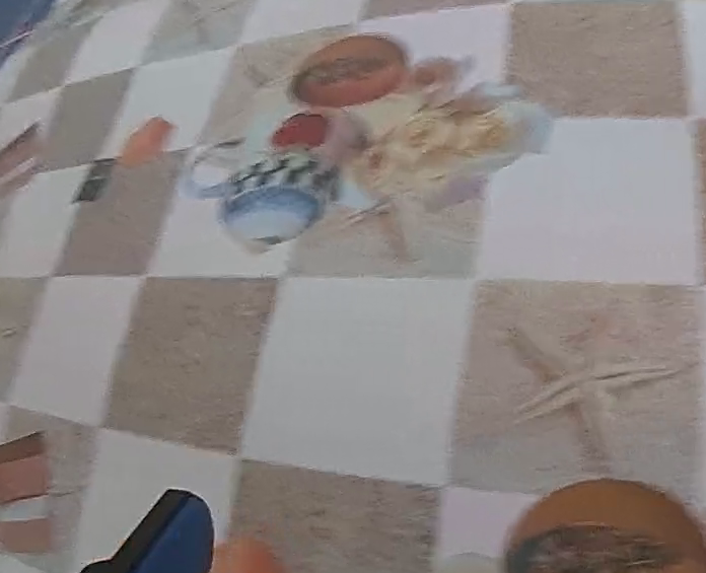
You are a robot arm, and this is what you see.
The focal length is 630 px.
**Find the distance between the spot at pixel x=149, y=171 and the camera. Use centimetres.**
Its depth is about 27.1 centimetres.

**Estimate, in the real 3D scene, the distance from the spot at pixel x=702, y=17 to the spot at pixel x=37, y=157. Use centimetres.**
Somewhere around 34.0 centimetres.

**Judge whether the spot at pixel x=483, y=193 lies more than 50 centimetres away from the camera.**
Nope.

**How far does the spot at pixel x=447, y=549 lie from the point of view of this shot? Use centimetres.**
Roughly 15.2 centimetres.

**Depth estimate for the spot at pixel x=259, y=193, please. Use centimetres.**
The camera is 23.6 centimetres from the spot at pixel x=259, y=193.

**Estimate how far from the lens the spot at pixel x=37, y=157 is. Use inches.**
I'd say 12.8 inches.

